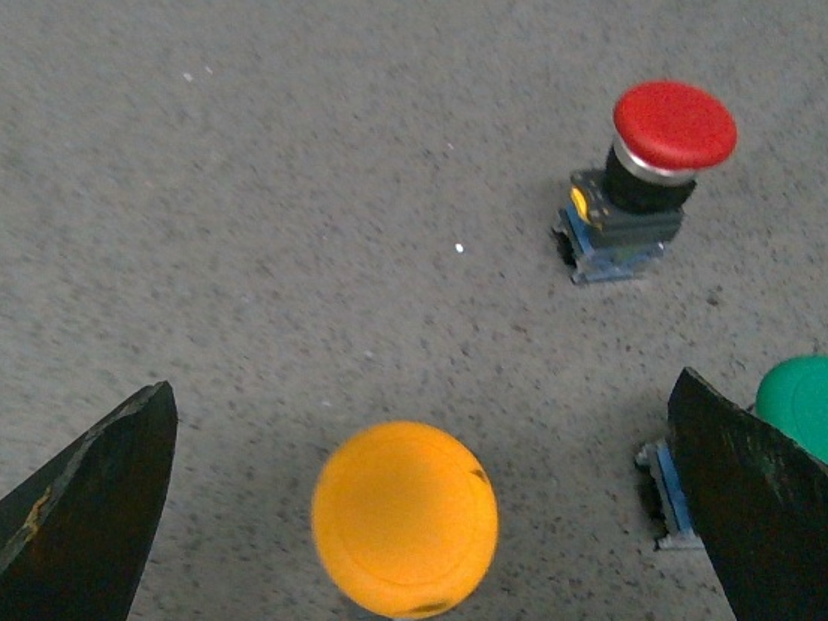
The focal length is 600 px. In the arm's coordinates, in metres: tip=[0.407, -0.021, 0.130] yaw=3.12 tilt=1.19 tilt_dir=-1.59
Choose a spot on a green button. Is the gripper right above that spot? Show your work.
Green button: pixel (798, 389)
Spot straight below the gripper: (395, 463)
Offset right in the image ≈ 0.096 m
Offset up in the image ≈ 0.019 m
Image right, in the arm's axes = (cos(yaw), sin(yaw)) = (cos(3.12), sin(3.12)) = (-1.000, 0.022)
Image up, in the arm's axes = (-sin(yaw), cos(yaw)) = (-0.022, -1.000)
Move = offset right × image right + offset up × image up = 0.096 × (-1.000, 0.022) + 0.019 × (-0.022, -1.000) = (-0.096, -0.017) m
Goal = tip + move = (0.407, -0.021) + (-0.096, -0.017) = (0.311, -0.038) m
Length of the move = √((-0.096)² + (-0.017)²) = 0.097 m
Lined up (within 0.02 m)? 0.097 ≥ 0.02, so no
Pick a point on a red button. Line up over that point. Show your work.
Red button: pixel (673, 123)
Spot straight below the gripper: (395, 463)
Offset right in the image ≈ 0.093 m
Offset up in the image ≈ 0.112 m
Image right, in the arm's axes = (cos(yaw), sin(yaw)) = (cos(3.12), sin(3.12)) = (-1.000, 0.022)
Image up, in the arm's axes = (-sin(yaw), cos(yaw)) = (-0.022, -1.000)
Move = offset right × image right + offset up × image up = 0.093 × (-1.000, 0.022) + 0.112 × (-0.022, -1.000) = (-0.095, -0.110) m
Goal = tip + move = (0.407, -0.021) + (-0.095, -0.110) = (0.312, -0.131) m
Length of the move = √((-0.095)² + (-0.110)²) = 0.145 m
Lined up to begin with (within 0.02 m)? 0.145 ≥ 0.02, so no
